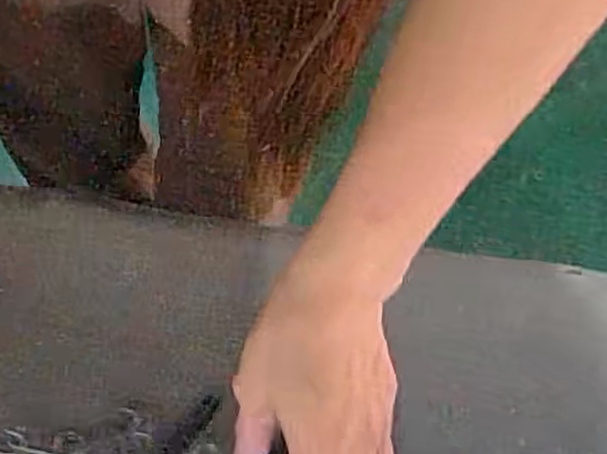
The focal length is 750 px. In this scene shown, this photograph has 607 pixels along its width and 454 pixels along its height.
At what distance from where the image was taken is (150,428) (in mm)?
401

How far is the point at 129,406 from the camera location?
404 millimetres

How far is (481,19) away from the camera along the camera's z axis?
291 mm

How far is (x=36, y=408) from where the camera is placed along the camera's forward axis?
1.298ft

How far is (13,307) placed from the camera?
409 mm

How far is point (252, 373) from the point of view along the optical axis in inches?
13.45

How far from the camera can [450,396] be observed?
17.94 inches

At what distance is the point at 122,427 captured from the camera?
0.399 metres
